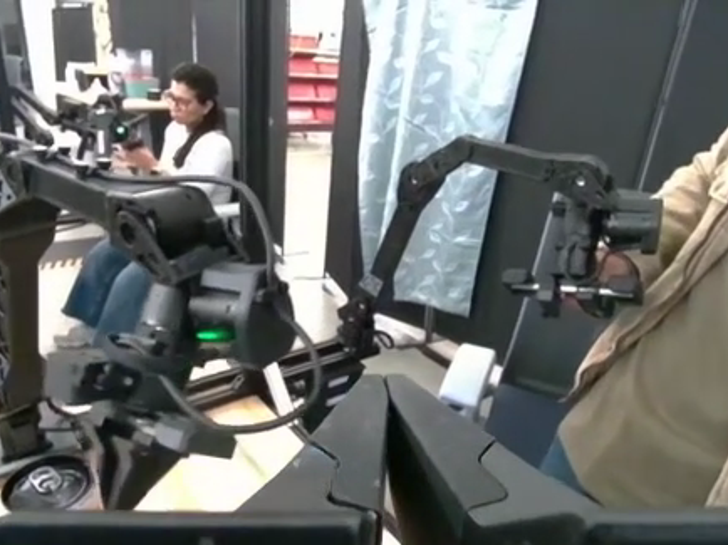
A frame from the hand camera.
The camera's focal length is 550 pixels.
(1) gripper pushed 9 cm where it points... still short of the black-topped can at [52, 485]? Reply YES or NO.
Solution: YES
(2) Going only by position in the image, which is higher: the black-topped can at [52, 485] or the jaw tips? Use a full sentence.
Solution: In the image, the jaw tips appear higher than the black-topped can at [52, 485].
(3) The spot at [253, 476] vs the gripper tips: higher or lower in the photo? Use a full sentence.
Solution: In the photo, the spot at [253, 476] appears lower than the gripper tips.
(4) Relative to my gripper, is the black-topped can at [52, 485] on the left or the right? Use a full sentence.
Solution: The side of the gripper that the black-topped can at [52, 485] is on is the left.
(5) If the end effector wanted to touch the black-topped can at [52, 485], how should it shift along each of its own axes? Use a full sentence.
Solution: The TCP reaches the black-topped can at [52, 485] after a tool-frame translation of 19.0 cm to the left, 16.7 cm down and 18.3 cm forward.
